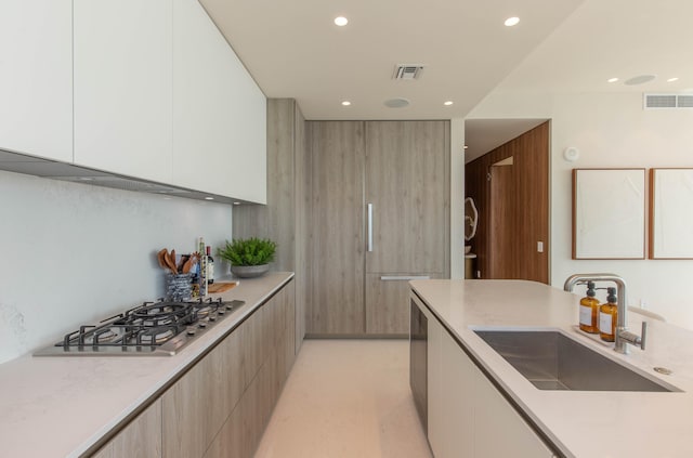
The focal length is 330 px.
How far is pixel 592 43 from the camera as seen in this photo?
108 inches

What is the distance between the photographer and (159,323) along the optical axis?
1.35m

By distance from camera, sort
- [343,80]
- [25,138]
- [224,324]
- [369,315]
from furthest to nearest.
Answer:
1. [369,315]
2. [343,80]
3. [224,324]
4. [25,138]

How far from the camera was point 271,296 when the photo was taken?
2199 millimetres

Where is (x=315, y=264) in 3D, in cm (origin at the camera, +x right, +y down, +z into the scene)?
(-36, 41, 379)

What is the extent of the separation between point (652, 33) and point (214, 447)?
4029mm

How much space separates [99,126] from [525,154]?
4691mm

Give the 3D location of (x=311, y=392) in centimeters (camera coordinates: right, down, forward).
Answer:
(-28, 131, 261)

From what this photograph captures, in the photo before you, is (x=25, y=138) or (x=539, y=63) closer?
(x=25, y=138)

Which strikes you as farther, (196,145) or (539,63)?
(539,63)

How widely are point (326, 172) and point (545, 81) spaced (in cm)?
258

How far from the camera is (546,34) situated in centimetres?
201

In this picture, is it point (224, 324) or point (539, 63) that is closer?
point (224, 324)

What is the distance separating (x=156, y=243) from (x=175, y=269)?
7.2 inches

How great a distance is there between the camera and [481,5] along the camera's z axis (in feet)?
5.80

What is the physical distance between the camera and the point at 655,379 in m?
0.90

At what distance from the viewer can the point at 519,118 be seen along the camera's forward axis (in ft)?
12.7

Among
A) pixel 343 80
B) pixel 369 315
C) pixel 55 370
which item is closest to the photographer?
pixel 55 370

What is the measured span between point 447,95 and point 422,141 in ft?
2.50

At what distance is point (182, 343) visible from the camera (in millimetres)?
1150

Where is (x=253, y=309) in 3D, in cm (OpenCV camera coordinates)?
(-51, 44, 179)

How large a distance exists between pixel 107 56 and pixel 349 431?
2285mm

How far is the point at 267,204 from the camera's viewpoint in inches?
121
